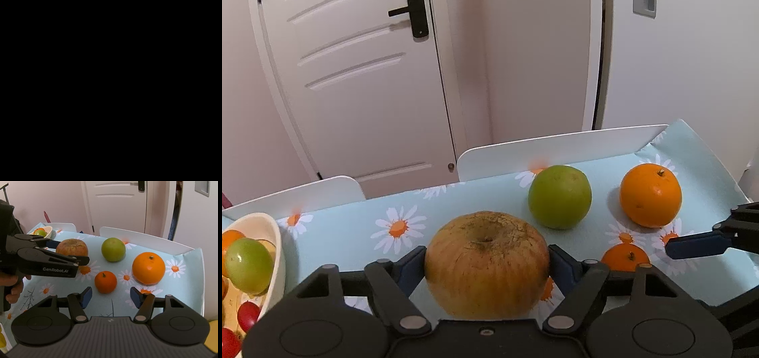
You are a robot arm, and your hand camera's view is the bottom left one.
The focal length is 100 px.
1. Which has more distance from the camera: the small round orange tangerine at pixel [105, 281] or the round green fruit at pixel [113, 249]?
the round green fruit
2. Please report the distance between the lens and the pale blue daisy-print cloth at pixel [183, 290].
6 inches
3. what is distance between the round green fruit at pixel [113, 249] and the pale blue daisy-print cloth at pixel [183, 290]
6 inches
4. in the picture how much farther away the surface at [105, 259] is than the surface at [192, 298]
4 inches
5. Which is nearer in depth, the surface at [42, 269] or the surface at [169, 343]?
the surface at [169, 343]
